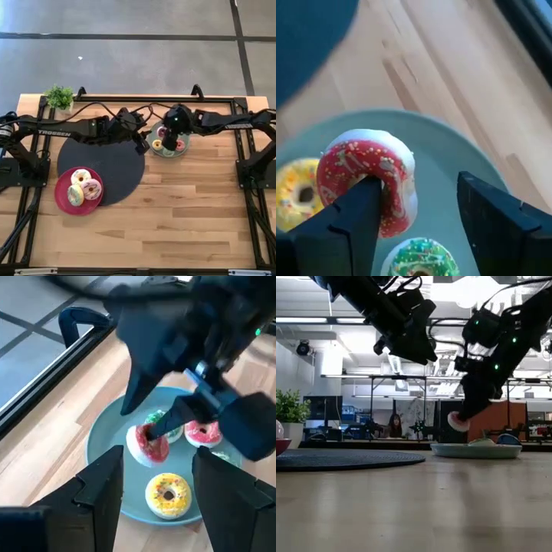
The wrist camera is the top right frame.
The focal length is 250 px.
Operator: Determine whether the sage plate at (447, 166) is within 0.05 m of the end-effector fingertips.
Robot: no
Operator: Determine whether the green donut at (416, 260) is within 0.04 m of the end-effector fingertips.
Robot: no
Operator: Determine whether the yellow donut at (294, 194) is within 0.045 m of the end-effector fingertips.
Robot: no
